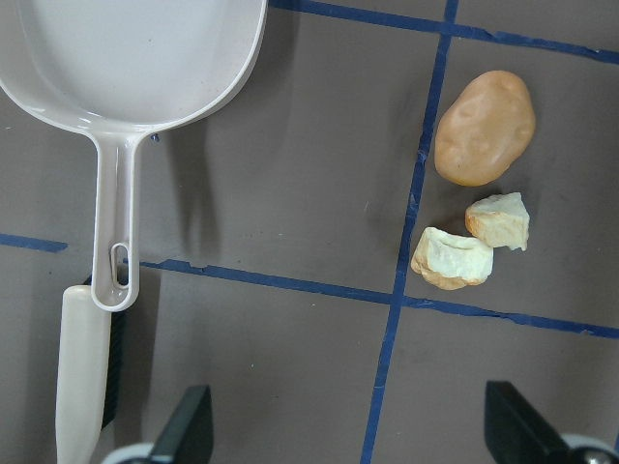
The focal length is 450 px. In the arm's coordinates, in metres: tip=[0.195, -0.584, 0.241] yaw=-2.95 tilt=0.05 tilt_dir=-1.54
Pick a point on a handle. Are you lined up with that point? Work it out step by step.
Handle: at (119, 163)
Spot straight below the gripper: (325, 281)
Error right in the picture ≈ -0.146 m
Error up in the picture ≈ 0.102 m
Picture right, in the arm's axes = (cos(yaw), sin(yaw)) = (cos(-2.95), sin(-2.95)) = (-0.982, -0.190)
Picture up, in the arm's axes = (-sin(yaw), cos(yaw)) = (0.190, -0.982)
Move = error right × picture right + error up × picture up = -0.146 × (-0.982, -0.190) + 0.102 × (0.190, -0.982) = (0.163, -0.072) m
Target = tip + move = (0.195, -0.584) + (0.163, -0.072) = (0.358, -0.656) m
Length of the move = √(0.163² + (-0.072)²) = 0.178 m
Lined up (within 0.02 m)? 0.178 ≥ 0.02, so no
